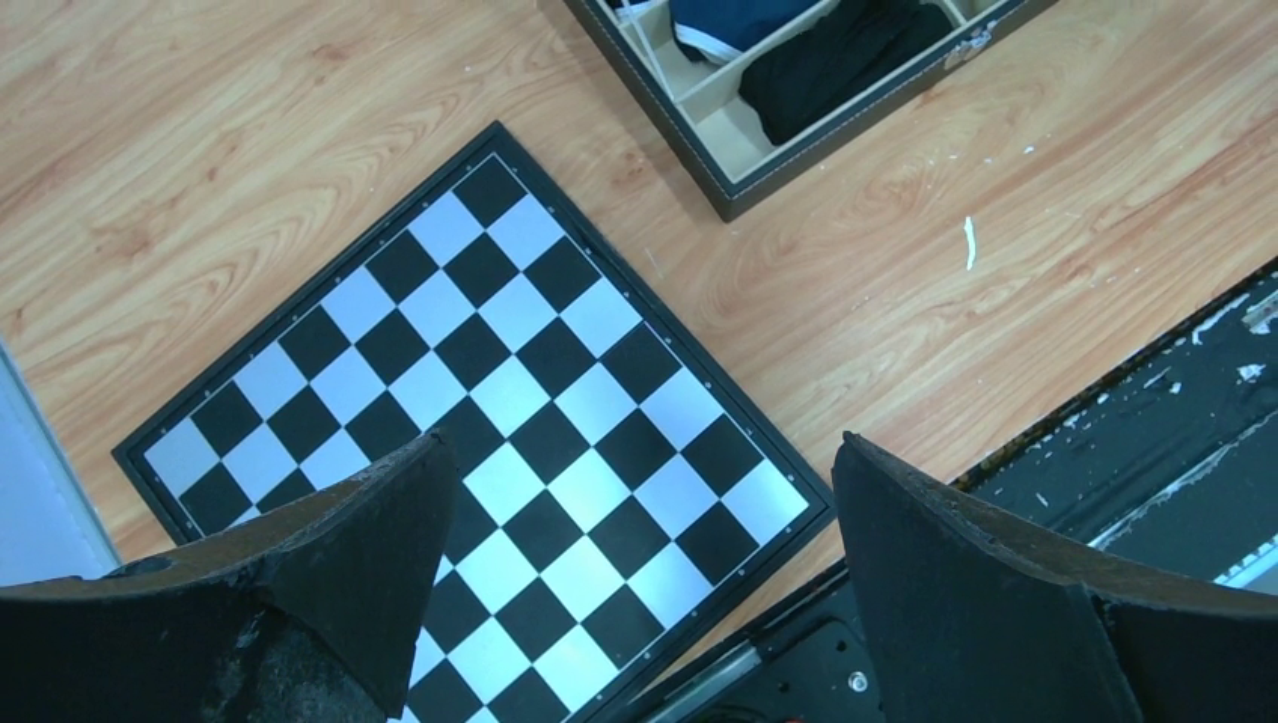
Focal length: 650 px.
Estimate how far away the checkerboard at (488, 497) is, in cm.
39.0
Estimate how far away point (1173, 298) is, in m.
0.389
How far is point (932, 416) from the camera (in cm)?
39.1
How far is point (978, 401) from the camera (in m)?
0.390
